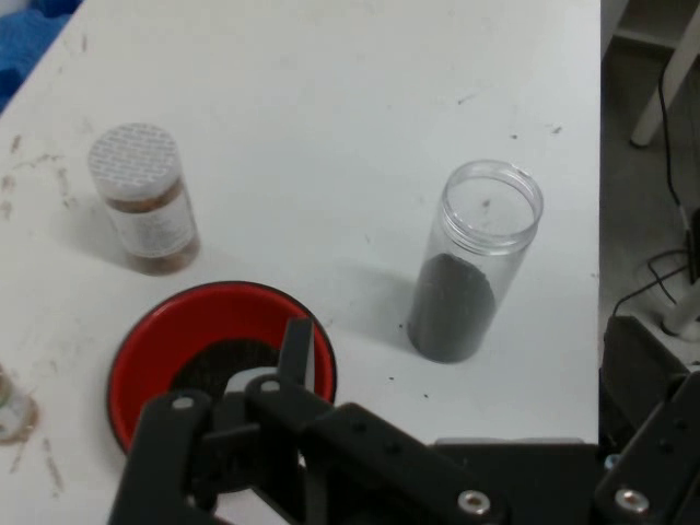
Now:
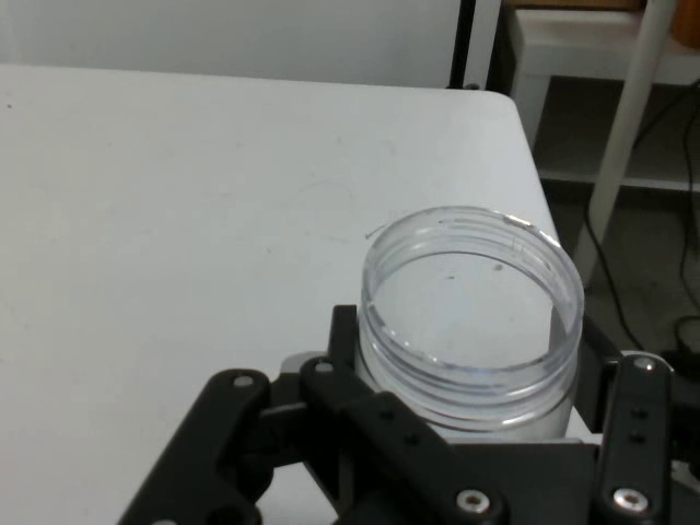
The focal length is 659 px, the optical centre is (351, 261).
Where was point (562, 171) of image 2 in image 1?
[650, 34]
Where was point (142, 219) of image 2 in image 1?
[301, 68]
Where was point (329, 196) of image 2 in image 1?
[435, 64]
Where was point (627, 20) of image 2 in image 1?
out of view
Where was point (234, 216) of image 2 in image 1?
[365, 73]
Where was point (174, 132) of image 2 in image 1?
out of view
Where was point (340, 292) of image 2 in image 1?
[434, 143]
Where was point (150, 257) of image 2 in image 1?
[307, 100]
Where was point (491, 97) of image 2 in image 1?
out of view
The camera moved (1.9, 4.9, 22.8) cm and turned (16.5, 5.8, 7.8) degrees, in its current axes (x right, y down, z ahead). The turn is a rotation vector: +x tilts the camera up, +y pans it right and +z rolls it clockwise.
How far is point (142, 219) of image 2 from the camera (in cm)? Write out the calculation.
Same point in image 1: (301, 68)
Lens distortion: small
With the camera's turn undone = (301, 68) rotated by (-16.5, -5.8, -7.8) degrees = (224, 274)
Disparity in x = 224 − 142 = 82 px
Pixels from centre = 224 − 351 = -127 px
Depth = (focal length × move right − pixels from centre × move ahead) ÷ disparity = (659 × 1.9 − (-127) × 22.8) ÷ 82 = (1252.1 − (-2895.6)) ÷ 82 = 4147.7 ÷ 82 = 50.6 cm
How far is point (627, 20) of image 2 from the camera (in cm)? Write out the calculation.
Same point in image 1: out of view, so can't triangulate
Depth by eye ≈ 115.4 cm
